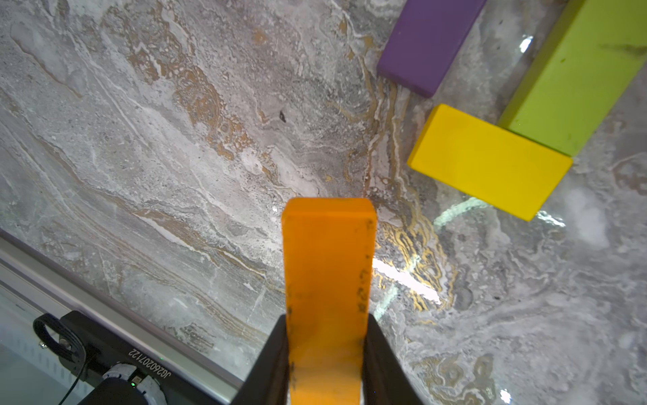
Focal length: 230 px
In the hand cam, gripper up or down to aim squarely at the orange block seen at <327, 259>? Answer in a sentence. -> Move the hand up.
